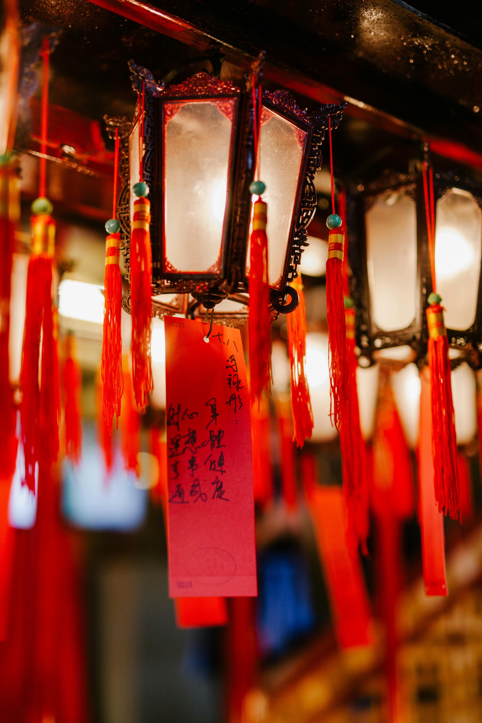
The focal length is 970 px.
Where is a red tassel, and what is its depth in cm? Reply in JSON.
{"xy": [33, 351], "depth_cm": 83.5}
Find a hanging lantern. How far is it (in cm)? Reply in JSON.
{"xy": [219, 189], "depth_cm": 86.5}
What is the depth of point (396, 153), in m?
1.173
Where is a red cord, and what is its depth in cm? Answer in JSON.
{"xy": [44, 118], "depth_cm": 91.0}
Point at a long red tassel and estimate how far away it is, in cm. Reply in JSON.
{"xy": [112, 312], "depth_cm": 89.2}
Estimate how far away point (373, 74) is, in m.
1.048
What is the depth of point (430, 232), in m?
1.039
